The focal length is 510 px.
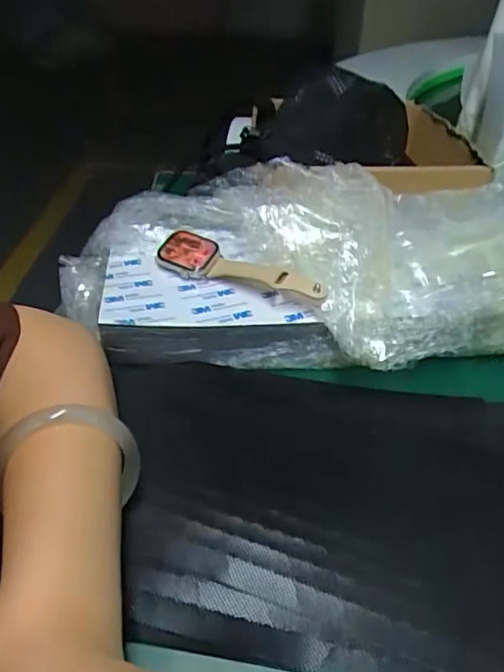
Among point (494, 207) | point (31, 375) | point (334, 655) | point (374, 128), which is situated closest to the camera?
point (334, 655)

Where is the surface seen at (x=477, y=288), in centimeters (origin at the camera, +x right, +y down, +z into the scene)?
(14.4, -3.1, 32.7)

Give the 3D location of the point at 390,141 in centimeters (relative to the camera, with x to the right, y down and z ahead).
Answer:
(13.8, -19.4, 51.0)

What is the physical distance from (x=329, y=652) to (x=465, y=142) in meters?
0.48

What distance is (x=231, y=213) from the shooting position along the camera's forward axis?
0.39m

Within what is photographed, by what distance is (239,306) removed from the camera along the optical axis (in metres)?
0.34

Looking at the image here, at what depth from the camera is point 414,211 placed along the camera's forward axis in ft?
1.32

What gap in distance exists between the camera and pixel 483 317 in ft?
1.12

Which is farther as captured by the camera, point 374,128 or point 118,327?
point 374,128

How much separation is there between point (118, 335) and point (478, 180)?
1.056 feet

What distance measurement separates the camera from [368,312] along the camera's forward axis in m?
0.33

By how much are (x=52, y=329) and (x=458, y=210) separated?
0.32 m

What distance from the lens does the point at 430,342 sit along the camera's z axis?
31.3cm

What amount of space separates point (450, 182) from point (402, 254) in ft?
0.33

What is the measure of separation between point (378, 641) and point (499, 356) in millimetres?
227

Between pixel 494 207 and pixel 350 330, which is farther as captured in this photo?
pixel 494 207

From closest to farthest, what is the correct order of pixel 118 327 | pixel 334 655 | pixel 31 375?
pixel 334 655
pixel 31 375
pixel 118 327

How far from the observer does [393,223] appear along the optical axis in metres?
0.38

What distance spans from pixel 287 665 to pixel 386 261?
0.26 metres

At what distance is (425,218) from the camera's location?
0.40 metres

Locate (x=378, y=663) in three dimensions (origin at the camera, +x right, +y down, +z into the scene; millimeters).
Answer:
(52, 135, 210)

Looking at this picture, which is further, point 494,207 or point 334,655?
point 494,207

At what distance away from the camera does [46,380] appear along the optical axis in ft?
0.84
